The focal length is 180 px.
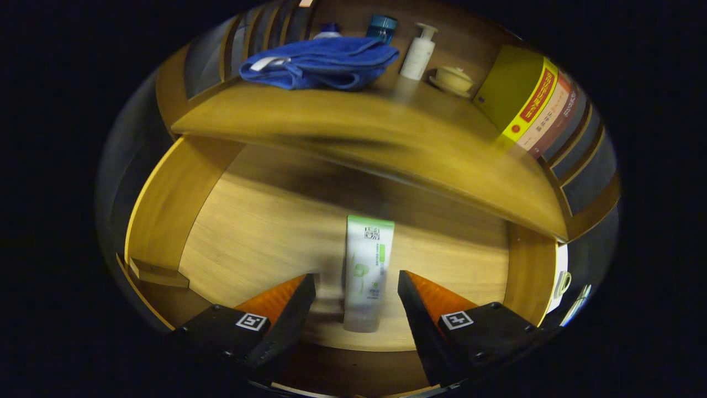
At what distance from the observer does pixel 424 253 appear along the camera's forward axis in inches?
7.65

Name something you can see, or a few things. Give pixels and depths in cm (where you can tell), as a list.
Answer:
- white pump bottle (418, 52)
- small cream lidded bowl (453, 79)
- drawer (259, 232): 18.0 cm
- folded blue towel (320, 62)
- countertop (342, 126)
- teal jar (382, 27)

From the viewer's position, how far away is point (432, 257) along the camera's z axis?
0.633 feet

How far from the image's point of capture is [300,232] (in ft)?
0.62

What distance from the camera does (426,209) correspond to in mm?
214

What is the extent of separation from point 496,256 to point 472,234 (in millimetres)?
63

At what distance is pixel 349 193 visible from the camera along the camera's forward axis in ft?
0.69

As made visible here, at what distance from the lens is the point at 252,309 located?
8.1cm

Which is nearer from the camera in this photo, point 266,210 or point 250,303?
point 250,303

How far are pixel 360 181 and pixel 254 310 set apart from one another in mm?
190

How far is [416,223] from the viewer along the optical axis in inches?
8.13

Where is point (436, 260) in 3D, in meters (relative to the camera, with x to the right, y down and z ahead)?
(0.091, 0.073, 0.192)

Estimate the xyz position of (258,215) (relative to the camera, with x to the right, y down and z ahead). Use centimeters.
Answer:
(-11.7, 1.2, 18.8)

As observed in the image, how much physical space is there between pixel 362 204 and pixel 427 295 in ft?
0.44

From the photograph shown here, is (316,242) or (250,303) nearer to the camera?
(250,303)

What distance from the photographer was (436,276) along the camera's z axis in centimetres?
18.5

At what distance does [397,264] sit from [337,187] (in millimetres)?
123
